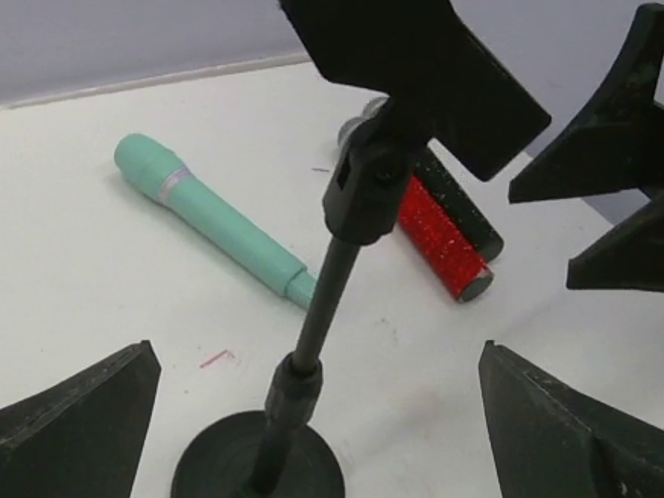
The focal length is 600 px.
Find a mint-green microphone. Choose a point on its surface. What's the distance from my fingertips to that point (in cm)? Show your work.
Where the fingertips would meet: pixel (317, 361), depth: about 14.9 cm
Mint-green microphone: pixel (151, 166), depth: about 50.5 cm
Forward = object depth - fingertip depth = 50.5 - 14.9 = 35.6 cm
Right of the fingertips: about -15.7 cm
Down from the fingertips: about -12.1 cm
Straight-line distance = sqrt(forward^2 + right^2 + down^2) = sqrt(35.6^2 + (-15.7)^2 + (-12.1)^2) = 40.7 cm
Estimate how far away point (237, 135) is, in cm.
62.3
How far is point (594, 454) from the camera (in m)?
0.08
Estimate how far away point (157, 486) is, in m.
0.37
